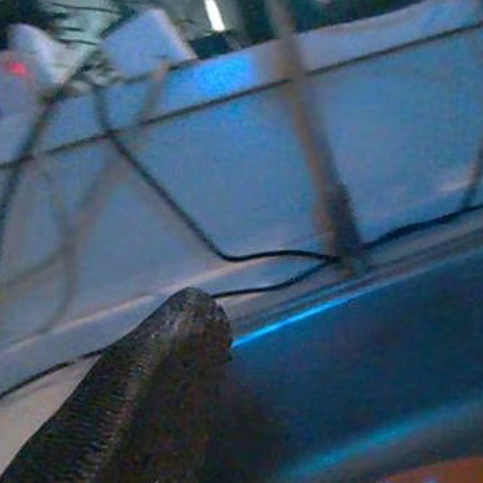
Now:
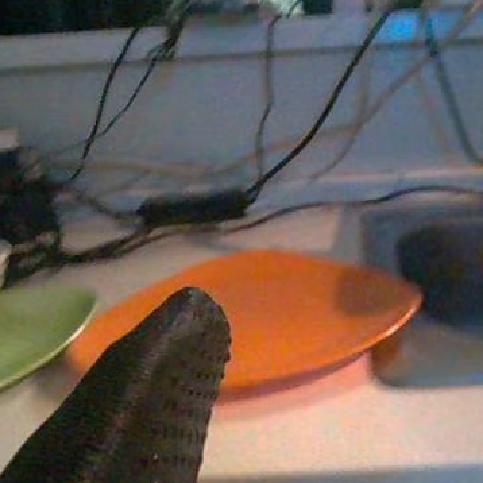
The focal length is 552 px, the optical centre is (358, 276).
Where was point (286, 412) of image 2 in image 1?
out of view
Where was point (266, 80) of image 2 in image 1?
out of view
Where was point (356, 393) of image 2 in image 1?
out of view
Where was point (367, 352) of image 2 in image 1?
out of view
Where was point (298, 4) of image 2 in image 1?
out of view
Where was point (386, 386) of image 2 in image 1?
out of view
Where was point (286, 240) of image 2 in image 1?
out of view
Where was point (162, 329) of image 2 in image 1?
on the gripper
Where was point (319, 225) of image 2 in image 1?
[33, 412]
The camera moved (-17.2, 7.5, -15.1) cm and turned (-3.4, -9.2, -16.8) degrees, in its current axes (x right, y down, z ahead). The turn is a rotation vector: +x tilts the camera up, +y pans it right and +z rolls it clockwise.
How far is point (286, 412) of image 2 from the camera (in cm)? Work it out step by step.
Match in image 1: out of view, so can't triangulate
Depth ≈ 31.1 cm
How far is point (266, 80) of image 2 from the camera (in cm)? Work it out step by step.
Match in image 1: out of view, so can't triangulate
Depth ≈ 69.6 cm
